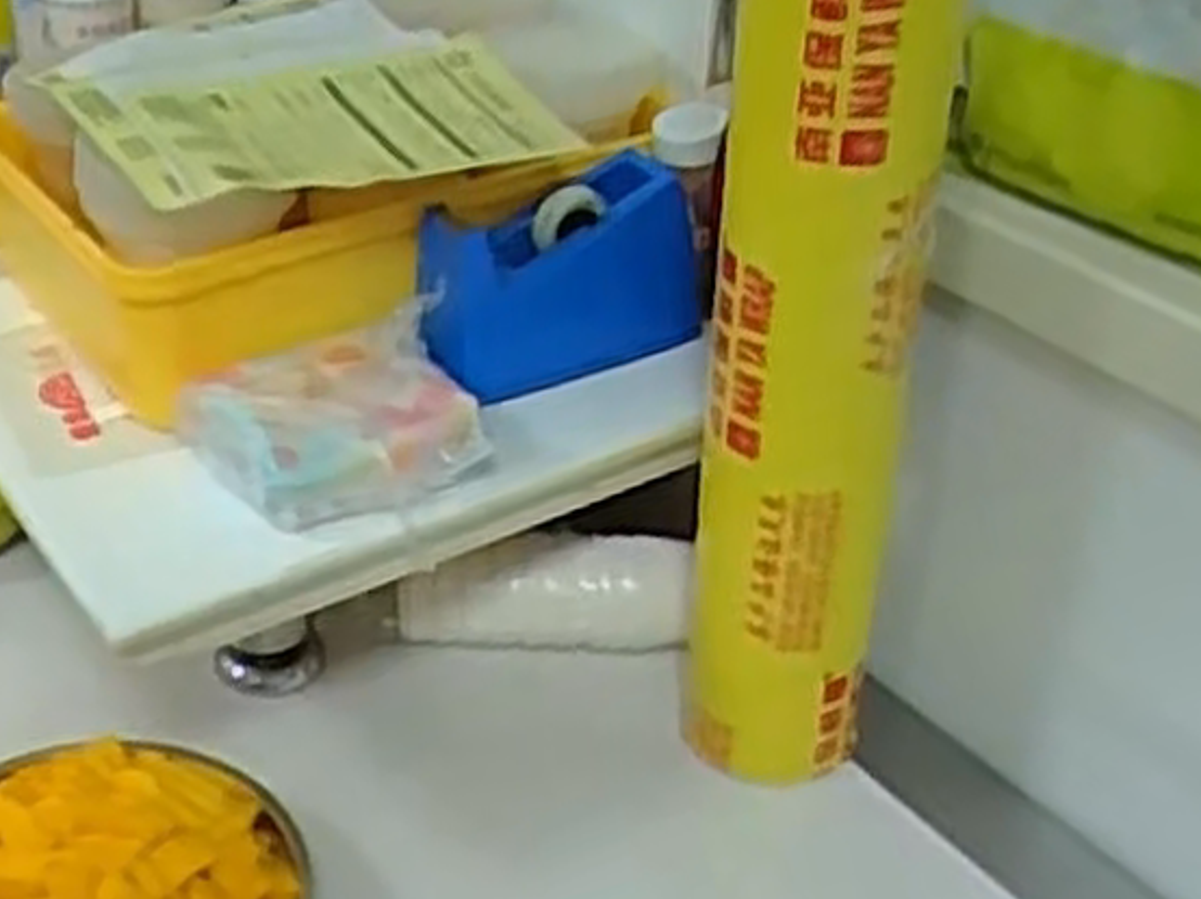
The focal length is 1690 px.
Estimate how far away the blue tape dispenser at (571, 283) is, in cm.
82.5
